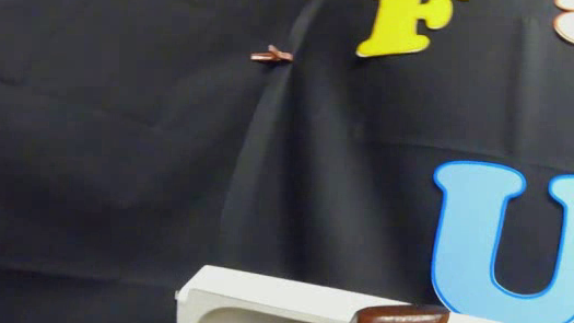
[request] What's the depth to the surface at <494, 176>? Tell me briefly.
[reply] Around 54.4 cm.
[request] What's the range from the camera to the surface at <245, 208>? Tell me briefly.
[reply] It's 80.4 cm away.
[request] How far is the surface at <341, 35> from me, looking through this camera? Tell me briefly.
[reply] Looks like 86.3 cm.
[request] Which is farther from the spot the photo was taken from, the surface at <55, 254> or the surface at <446, 179>? Tell me briefly.
[reply] Probably the surface at <55, 254>.
[request] how much deeper in the frame is the surface at <435, 143> than the surface at <562, 156>
Tell me briefly.
[reply] I'd say 14.2 cm.
[request] How far apart, point to point, are the surface at <341, 35> and the surface at <245, 208>? Tell me briefly.
[reply] The distance is about 55.1 cm.
